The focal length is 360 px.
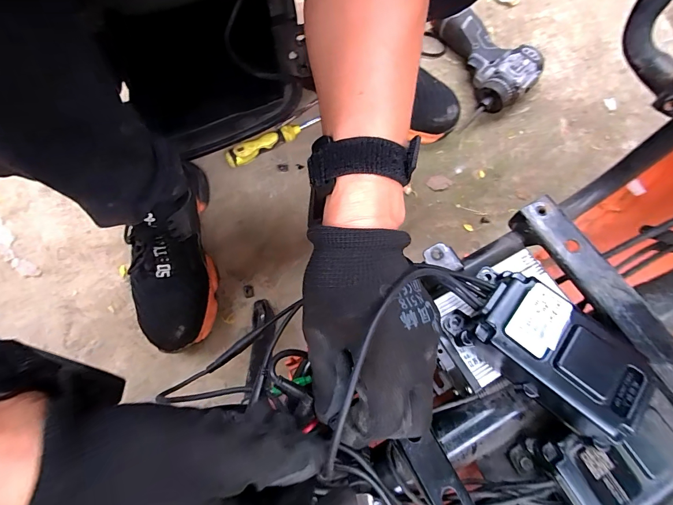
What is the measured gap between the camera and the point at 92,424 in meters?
0.14

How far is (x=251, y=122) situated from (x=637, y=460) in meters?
0.57

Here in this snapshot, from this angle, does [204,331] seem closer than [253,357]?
No

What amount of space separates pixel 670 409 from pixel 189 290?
0.45 metres

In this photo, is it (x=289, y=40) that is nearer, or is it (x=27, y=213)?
(x=289, y=40)

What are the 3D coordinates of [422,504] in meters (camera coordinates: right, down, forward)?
(0.055, 0.161, 0.229)

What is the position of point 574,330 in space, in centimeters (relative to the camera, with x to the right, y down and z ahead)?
(14.6, 4.8, 21.9)

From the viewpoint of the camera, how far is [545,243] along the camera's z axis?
279mm

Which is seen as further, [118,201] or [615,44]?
[615,44]

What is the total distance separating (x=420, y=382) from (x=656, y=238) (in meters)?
0.21

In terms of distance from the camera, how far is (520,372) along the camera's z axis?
0.760 ft

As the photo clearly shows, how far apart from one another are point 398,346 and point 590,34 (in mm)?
727

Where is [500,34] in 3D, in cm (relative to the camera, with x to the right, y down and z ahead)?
(28.0, -37.2, 61.2)

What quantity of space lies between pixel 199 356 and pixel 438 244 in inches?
15.00

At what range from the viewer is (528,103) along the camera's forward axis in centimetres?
58.8

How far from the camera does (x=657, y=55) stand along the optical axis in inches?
9.23

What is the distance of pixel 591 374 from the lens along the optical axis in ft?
0.69

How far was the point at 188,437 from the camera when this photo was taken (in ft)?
0.49

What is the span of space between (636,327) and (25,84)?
416 millimetres

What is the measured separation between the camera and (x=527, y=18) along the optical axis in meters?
0.62

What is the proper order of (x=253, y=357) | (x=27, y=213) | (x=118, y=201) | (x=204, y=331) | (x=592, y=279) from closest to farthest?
1. (x=592, y=279)
2. (x=118, y=201)
3. (x=253, y=357)
4. (x=204, y=331)
5. (x=27, y=213)

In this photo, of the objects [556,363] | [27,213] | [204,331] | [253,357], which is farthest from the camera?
[27,213]

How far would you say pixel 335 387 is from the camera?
216 mm
